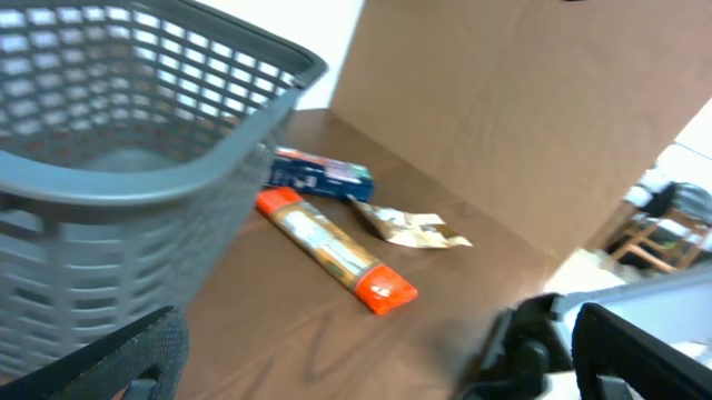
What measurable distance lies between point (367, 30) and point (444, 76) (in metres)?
0.27

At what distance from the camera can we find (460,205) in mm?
956

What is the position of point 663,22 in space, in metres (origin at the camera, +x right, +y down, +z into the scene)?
(0.587, -0.344, 0.690)

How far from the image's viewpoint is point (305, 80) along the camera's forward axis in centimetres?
38.5

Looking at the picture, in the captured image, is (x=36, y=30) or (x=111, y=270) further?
(x=36, y=30)

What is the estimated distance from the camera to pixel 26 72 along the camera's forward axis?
1.273 feet

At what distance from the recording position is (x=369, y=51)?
103.9cm

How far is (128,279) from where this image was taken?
0.22 metres

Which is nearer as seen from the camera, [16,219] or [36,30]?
[16,219]

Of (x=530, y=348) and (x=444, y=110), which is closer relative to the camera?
(x=530, y=348)

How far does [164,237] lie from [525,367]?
1.277ft

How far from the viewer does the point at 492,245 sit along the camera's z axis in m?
0.84

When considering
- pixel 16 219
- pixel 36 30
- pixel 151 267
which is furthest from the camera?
pixel 36 30

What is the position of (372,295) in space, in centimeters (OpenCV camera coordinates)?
(1.9, 13.6, 52.3)

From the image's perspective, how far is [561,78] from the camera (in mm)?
801

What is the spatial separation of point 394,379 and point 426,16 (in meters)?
0.86

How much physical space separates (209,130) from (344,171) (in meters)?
0.27

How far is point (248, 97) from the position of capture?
52.6cm

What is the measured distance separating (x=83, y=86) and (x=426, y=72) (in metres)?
0.76

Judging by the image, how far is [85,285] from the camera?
206 millimetres

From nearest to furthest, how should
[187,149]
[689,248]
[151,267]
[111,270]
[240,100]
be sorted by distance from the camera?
[111,270], [151,267], [240,100], [187,149], [689,248]

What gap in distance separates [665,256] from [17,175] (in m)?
4.37

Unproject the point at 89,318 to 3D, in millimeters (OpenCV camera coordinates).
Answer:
(-172, 75, 228)
